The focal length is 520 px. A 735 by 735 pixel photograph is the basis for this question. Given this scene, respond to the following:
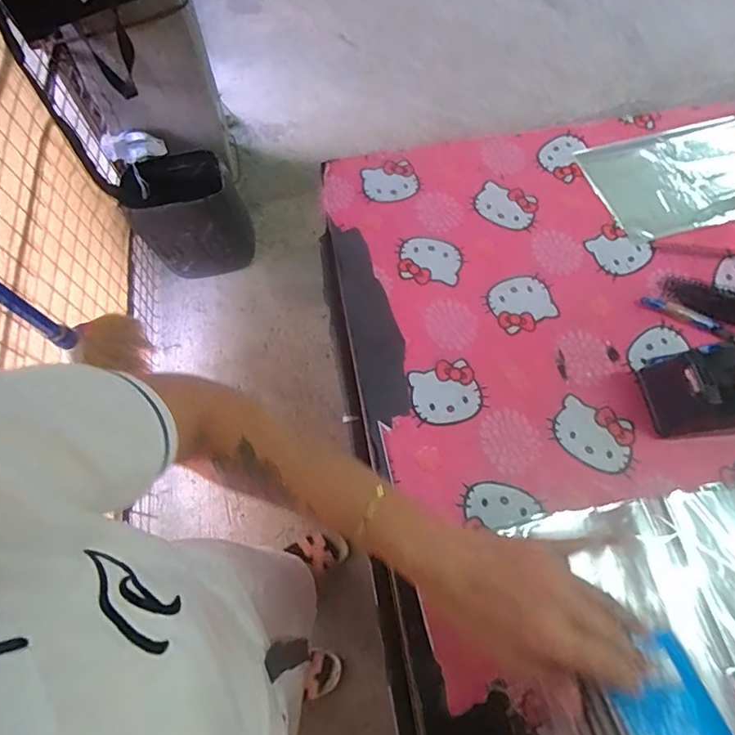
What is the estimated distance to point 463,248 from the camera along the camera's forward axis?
0.682 metres

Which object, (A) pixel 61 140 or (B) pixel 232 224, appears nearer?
(A) pixel 61 140

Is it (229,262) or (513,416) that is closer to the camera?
(513,416)

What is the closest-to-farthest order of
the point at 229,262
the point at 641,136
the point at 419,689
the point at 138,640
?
the point at 138,640, the point at 419,689, the point at 641,136, the point at 229,262

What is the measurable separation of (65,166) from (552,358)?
1119mm

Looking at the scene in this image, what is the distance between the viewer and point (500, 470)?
57.4cm

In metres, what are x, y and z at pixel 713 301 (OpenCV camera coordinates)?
(0.421, -0.085, 0.656)

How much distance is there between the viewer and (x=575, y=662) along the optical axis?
0.362m

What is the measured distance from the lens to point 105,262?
129.0 centimetres

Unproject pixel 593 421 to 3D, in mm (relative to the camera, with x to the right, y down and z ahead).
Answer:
(247, 56, 598)

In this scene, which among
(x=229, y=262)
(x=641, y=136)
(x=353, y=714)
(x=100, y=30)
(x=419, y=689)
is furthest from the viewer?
(x=229, y=262)

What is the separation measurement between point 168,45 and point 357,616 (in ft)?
5.052

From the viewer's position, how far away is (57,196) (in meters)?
1.071

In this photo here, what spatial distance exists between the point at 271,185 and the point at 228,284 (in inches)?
18.50

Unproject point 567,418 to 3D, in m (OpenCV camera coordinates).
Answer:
(0.220, 0.052, 0.599)

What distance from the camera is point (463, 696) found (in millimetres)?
500

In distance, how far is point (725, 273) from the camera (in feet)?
2.206

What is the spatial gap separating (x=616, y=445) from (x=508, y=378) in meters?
0.129

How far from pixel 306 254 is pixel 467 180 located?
43.30 inches

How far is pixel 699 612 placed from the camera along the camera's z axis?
20.88 inches

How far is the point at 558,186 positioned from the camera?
728 mm

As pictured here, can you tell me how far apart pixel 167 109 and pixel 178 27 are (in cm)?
25.7
